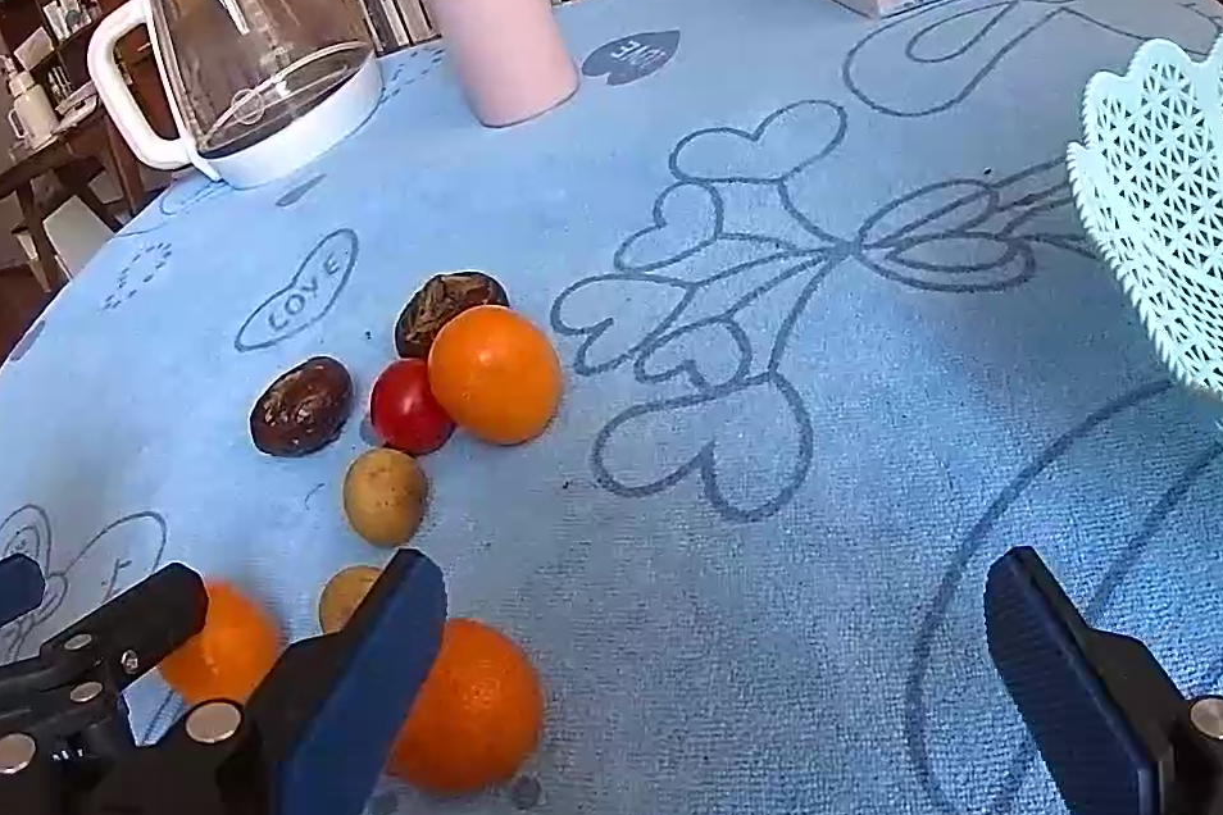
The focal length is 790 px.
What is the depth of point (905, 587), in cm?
16.5
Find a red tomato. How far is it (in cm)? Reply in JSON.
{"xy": [407, 415], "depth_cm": 22.3}
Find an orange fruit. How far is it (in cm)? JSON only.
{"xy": [477, 716], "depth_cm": 13.7}
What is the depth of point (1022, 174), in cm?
26.4
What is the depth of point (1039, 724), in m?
0.088
